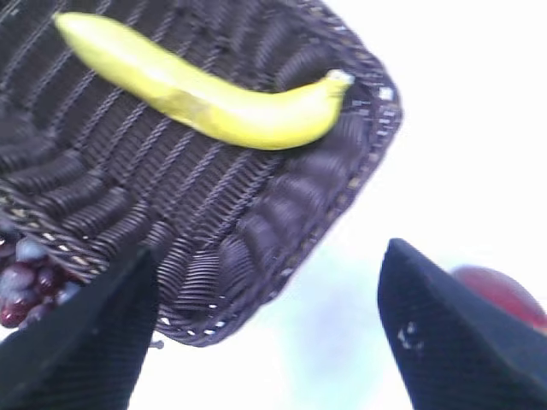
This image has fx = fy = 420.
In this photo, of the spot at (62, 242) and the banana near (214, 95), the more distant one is the banana near (214, 95).
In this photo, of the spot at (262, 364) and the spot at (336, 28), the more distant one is the spot at (262, 364).
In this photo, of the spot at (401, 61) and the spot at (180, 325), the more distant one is the spot at (401, 61).
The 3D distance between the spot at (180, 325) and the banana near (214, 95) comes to 5.2 inches.
